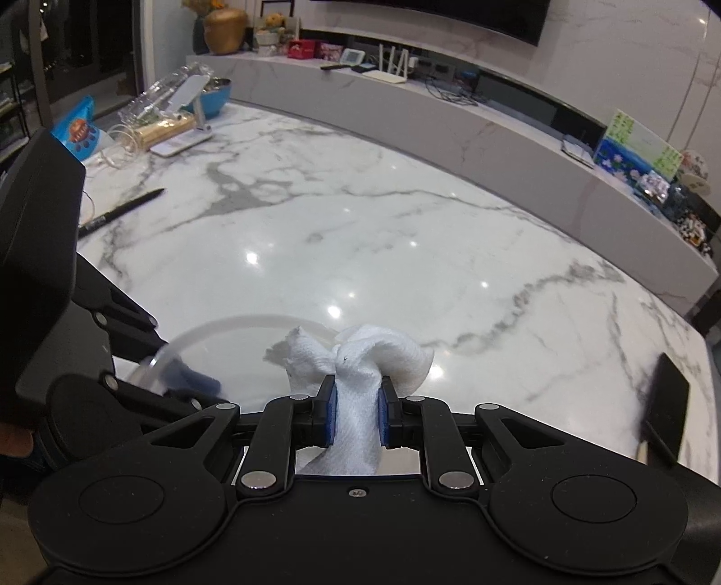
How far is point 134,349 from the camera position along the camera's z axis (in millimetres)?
157

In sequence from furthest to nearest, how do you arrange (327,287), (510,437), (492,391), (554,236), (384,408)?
(554,236) > (327,287) > (492,391) > (384,408) > (510,437)

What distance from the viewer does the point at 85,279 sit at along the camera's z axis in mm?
137

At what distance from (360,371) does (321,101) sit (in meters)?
1.72

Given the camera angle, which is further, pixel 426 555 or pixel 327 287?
pixel 327 287

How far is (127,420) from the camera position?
0.357 ft

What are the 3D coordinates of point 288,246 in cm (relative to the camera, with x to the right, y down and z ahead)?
(-7.3, -5.8, 34.0)

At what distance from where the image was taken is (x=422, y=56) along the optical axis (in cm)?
129.1

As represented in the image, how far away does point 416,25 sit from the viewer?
118.8 centimetres

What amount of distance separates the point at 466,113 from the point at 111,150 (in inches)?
49.03

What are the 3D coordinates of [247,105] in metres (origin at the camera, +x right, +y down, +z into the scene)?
(-0.681, -1.205, 1.716)

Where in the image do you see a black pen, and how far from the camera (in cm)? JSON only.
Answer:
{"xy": [122, 212], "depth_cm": 34.3}

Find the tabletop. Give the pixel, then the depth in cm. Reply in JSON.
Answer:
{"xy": [361, 234], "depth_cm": 36.8}

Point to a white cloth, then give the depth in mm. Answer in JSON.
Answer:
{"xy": [361, 356], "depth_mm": 131}

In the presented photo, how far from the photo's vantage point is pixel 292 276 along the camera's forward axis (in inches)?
12.40

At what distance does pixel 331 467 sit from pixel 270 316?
0.19 metres

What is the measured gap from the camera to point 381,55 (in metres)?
1.34

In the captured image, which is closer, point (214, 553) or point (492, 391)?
point (214, 553)

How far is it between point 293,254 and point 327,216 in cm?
7.6

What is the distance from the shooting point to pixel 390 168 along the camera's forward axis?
19.03 inches
